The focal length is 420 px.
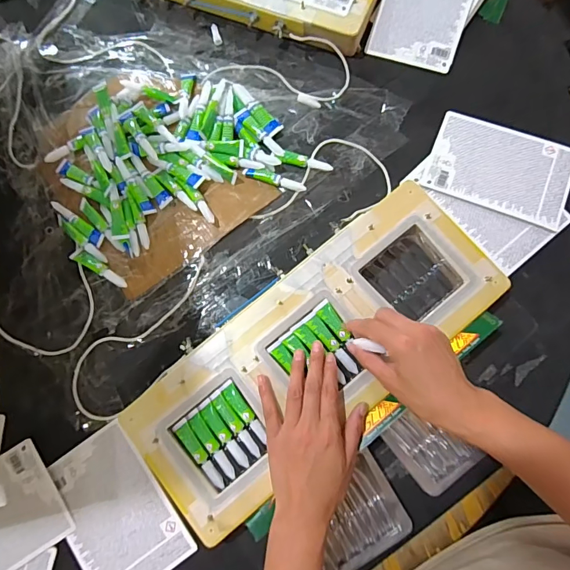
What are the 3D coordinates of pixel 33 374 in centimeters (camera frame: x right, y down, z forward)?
(-29.9, 10.7, 49.8)

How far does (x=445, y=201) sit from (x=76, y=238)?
459 mm

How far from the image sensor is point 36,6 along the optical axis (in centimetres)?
60.6

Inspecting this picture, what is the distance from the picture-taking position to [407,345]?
14.47 inches

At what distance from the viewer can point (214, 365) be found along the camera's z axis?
45.4cm

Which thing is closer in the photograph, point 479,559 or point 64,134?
point 479,559

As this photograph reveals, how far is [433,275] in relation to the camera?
1.567ft

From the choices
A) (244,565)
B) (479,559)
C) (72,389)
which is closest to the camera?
(479,559)

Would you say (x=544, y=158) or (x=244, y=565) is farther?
(x=544, y=158)

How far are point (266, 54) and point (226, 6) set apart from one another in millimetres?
80

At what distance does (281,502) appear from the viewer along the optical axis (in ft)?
1.319

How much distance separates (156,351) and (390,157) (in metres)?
0.380

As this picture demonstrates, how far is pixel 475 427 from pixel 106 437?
38.9 centimetres

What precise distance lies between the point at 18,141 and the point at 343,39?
0.452m

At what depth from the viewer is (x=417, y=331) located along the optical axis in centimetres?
38.2

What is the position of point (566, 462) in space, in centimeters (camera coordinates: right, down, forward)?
(22.2, 14.0, 32.7)

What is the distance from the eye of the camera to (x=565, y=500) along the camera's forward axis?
1.080 ft

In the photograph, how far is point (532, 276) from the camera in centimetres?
49.7

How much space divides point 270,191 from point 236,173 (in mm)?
48

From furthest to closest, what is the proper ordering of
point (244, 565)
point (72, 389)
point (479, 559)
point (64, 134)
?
point (64, 134), point (72, 389), point (244, 565), point (479, 559)

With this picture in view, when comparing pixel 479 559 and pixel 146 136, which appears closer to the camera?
pixel 479 559

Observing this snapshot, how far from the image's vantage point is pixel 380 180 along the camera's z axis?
52.8 cm

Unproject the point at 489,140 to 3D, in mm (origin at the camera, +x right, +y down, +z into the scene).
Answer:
(257, -183, 524)
